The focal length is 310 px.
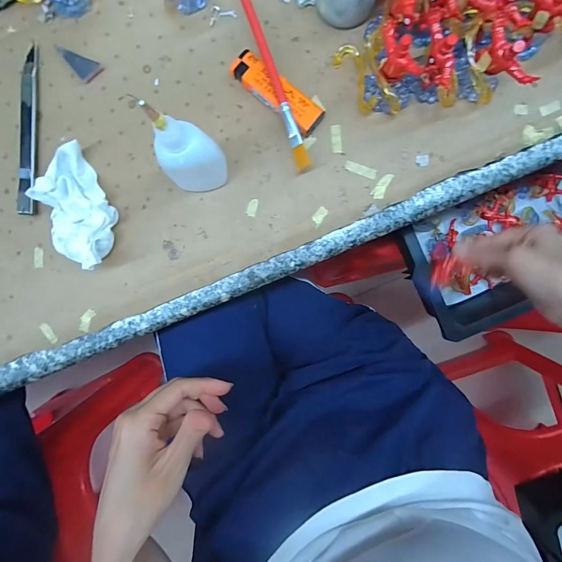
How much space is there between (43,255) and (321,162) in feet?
0.81

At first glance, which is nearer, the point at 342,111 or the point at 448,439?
the point at 342,111

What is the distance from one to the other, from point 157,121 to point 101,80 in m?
0.15

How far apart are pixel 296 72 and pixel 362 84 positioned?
0.180 feet

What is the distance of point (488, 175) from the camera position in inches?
10.42

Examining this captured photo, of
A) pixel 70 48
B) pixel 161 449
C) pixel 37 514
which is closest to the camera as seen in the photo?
pixel 161 449

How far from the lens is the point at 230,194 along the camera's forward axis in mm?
259

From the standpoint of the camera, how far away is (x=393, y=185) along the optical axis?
0.841 feet

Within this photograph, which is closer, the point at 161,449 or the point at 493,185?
the point at 161,449

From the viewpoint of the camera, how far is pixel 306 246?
0.881 feet

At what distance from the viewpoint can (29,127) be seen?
26.0 centimetres

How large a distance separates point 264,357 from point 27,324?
240mm

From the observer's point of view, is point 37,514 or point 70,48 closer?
point 70,48

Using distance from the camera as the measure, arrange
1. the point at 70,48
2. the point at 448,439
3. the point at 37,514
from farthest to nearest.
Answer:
the point at 37,514, the point at 448,439, the point at 70,48

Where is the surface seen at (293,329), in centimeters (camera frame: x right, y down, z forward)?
(1.6, 6.3, 40.2)

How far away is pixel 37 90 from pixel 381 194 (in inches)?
11.80

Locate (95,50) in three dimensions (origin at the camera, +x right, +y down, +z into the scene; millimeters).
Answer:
(-154, -192, 261)

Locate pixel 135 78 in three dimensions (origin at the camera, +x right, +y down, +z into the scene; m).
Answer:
(-0.122, -0.169, 0.262)

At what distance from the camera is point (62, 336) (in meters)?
0.27

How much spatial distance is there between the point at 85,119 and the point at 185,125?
0.13 metres

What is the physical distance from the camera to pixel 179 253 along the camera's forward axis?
0.857 ft

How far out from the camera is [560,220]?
0.50 m

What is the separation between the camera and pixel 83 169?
260 mm
